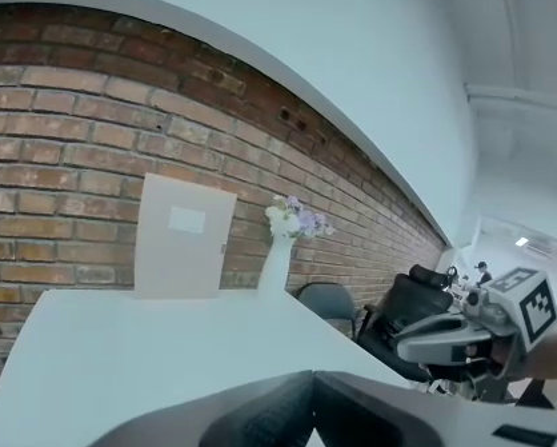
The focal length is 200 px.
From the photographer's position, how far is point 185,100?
20.70 inches

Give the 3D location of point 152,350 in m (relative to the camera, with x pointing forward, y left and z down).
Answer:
(0.330, 0.266, 0.237)

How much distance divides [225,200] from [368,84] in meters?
0.674

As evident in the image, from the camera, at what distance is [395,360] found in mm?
898

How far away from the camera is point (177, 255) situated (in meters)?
0.529

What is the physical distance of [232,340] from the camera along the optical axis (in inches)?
16.90

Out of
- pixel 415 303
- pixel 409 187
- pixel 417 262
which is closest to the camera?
pixel 409 187

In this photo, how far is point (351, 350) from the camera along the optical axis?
0.479 m

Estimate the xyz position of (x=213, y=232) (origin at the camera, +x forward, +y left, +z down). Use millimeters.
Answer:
(573, 183, 23)

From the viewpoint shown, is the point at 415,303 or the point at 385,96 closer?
the point at 385,96

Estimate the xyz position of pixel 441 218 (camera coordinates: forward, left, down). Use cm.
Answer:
(157.6, -153.8, -12.3)

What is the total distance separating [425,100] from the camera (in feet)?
3.129

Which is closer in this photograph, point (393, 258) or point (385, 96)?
point (385, 96)

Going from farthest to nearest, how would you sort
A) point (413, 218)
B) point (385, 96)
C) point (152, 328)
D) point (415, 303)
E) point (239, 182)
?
point (413, 218) → point (415, 303) → point (385, 96) → point (239, 182) → point (152, 328)

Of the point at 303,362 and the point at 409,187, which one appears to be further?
the point at 409,187

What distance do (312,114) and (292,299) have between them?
0.721m

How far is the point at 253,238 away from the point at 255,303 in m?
0.229

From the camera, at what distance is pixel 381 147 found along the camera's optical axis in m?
0.796

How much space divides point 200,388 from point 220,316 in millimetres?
248

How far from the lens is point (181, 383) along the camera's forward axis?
0.273 m

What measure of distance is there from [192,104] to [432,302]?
71.78 inches

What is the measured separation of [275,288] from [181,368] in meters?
0.421

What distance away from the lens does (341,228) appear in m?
0.987
